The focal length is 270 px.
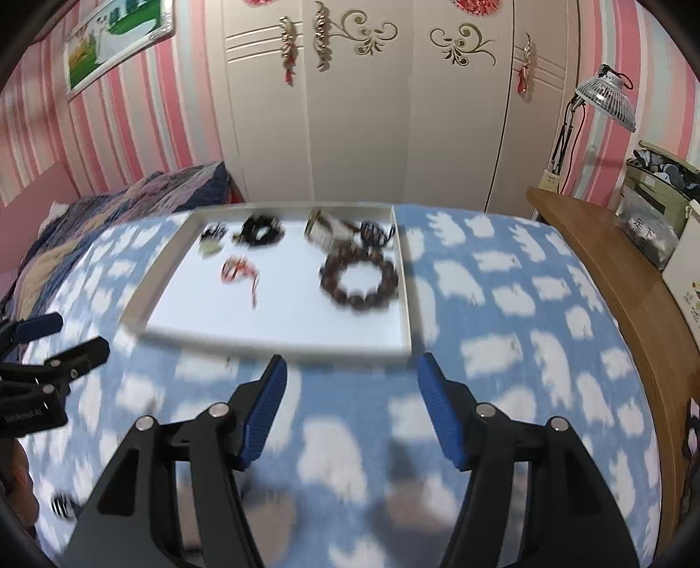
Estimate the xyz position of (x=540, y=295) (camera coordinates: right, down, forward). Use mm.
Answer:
(252, 11, 294)

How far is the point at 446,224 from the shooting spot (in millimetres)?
400

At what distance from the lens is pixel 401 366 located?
0.239 metres

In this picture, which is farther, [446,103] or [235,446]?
[446,103]

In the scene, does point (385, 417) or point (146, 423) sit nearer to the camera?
point (146, 423)

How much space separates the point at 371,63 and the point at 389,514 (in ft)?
3.737

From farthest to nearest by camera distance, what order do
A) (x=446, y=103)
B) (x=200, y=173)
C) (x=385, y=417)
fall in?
(x=200, y=173), (x=446, y=103), (x=385, y=417)

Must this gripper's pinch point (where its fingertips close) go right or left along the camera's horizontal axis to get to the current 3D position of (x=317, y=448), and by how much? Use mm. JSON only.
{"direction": "left", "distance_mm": 28}

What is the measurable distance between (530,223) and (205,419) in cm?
54.5

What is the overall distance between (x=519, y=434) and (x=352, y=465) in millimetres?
160

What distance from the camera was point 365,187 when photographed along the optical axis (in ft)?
3.634

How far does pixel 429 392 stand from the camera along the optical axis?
0.322 ft

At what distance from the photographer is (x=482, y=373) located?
9.15 inches

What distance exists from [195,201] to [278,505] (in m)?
1.080

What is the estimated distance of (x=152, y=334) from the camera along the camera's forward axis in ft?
0.758

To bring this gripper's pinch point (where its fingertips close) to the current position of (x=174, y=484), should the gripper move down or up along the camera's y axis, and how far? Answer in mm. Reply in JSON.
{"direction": "down", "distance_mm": 24}

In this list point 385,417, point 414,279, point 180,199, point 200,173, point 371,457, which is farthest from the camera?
point 200,173

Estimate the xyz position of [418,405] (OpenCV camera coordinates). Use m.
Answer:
(0.060, 0.105, 0.216)

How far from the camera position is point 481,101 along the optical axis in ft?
2.547

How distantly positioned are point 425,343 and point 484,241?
0.210 meters

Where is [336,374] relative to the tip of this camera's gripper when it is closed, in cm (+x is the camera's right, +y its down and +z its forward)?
(-1.4, 4.4, 10.9)

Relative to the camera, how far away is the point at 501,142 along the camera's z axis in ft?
2.906

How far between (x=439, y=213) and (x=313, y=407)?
360 millimetres

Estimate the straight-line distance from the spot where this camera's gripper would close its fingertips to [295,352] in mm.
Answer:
110

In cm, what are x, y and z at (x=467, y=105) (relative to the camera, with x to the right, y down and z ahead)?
(45.8, -71.1, 80.0)

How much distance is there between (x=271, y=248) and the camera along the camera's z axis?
1.180 feet

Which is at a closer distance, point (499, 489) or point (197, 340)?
point (499, 489)
